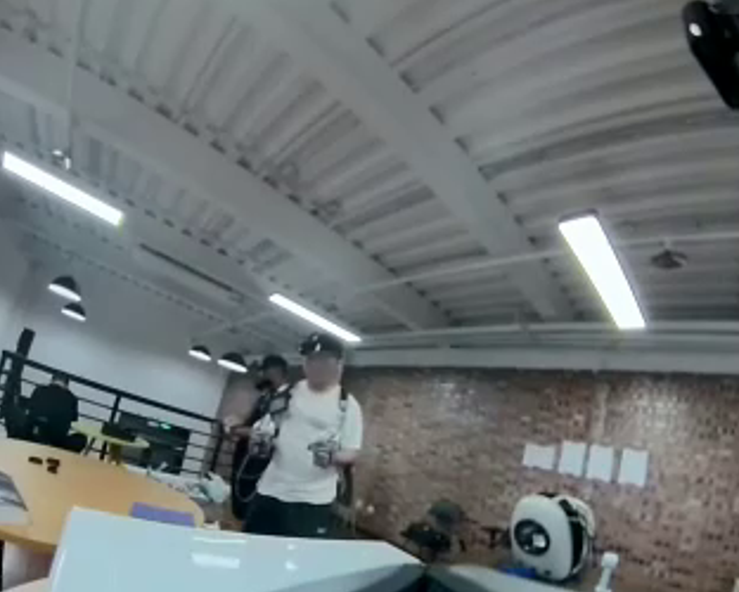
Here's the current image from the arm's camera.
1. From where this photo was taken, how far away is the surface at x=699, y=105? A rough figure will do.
1.3 m
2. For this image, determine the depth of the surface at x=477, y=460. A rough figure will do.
3.2 m
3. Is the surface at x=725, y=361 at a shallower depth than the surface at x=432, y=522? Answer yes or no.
Yes
